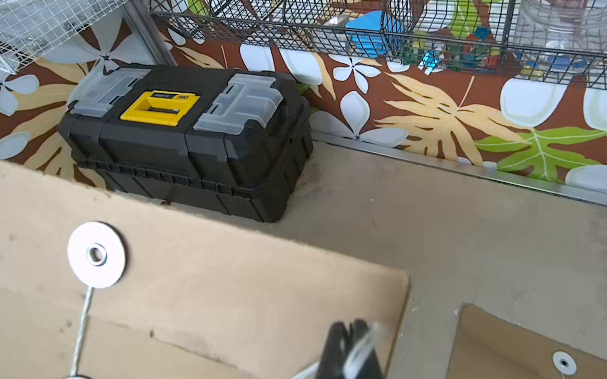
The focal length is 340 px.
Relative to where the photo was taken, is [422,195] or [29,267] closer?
[29,267]

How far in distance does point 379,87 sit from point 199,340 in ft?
1.730

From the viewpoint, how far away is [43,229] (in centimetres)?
14.8

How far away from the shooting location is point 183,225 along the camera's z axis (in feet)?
0.435

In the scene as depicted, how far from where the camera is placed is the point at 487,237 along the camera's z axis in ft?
1.632

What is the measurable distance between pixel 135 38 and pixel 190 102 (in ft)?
1.068

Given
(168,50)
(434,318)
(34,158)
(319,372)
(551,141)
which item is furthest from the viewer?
(168,50)

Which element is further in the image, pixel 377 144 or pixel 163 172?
pixel 377 144

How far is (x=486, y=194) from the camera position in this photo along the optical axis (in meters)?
0.538

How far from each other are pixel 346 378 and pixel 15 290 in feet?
0.487

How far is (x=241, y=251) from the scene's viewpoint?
129 millimetres

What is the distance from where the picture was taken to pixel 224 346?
13.5cm

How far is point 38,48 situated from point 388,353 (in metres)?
0.582

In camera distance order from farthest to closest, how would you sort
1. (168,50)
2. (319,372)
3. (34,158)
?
(168,50), (34,158), (319,372)

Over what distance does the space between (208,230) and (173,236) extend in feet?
0.046

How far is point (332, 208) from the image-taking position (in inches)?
23.57

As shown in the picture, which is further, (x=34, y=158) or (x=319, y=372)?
(x=34, y=158)

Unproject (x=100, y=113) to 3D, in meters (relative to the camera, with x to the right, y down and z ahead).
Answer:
(-0.339, -0.125, 0.606)

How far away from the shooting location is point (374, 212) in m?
0.574

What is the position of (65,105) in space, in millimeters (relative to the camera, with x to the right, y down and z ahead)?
(-448, -154, 689)

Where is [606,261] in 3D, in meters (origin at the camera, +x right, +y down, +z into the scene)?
(0.426, 0.094, 0.433)

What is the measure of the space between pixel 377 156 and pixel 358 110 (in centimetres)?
9.4

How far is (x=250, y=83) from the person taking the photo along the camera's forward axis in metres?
0.556
